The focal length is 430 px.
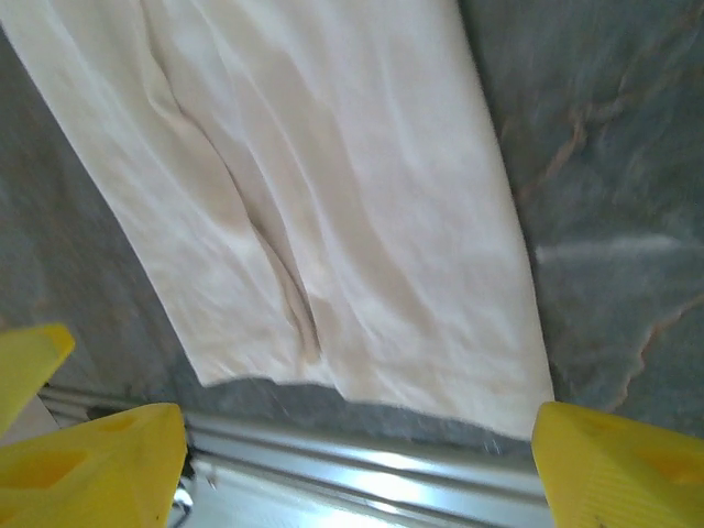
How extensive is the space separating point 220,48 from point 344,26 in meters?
0.06

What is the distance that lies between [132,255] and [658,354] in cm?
30.6

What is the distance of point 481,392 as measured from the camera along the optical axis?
7.44 inches

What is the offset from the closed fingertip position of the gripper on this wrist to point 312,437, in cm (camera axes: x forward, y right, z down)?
(19.1, -2.9, 8.2)

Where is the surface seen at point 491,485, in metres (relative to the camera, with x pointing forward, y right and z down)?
(0.213, 0.067, 0.113)

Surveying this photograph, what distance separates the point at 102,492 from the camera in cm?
6.6

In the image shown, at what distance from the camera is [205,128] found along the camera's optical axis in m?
0.20

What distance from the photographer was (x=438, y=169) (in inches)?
5.97

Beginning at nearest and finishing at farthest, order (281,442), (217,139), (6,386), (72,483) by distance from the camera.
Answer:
1. (72,483)
2. (6,386)
3. (217,139)
4. (281,442)

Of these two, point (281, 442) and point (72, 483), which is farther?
point (281, 442)

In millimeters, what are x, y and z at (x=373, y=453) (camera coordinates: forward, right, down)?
(255, 10, 115)

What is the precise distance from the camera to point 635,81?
0.11 meters

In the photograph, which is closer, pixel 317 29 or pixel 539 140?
pixel 539 140

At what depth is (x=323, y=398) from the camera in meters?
0.26

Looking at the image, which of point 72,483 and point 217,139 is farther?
point 217,139

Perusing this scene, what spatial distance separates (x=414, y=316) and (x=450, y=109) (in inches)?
3.51

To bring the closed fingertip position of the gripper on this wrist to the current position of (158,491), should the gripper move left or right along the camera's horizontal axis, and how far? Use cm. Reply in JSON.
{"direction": "left", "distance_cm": 3.9}

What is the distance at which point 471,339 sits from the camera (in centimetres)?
17.8

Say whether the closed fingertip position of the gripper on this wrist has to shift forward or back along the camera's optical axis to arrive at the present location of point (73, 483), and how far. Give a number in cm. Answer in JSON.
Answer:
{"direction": "back", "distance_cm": 3.2}

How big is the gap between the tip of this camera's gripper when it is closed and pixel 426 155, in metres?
0.10

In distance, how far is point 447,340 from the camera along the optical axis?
0.610ft

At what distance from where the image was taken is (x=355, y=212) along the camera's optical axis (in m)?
0.18

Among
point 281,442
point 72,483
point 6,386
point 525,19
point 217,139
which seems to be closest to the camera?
point 72,483

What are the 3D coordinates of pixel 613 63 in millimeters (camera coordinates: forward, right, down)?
(113, 68, -52)

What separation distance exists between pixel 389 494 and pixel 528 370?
0.487ft

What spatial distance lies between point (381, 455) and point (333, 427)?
0.03 metres

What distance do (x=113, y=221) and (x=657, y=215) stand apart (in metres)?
0.31
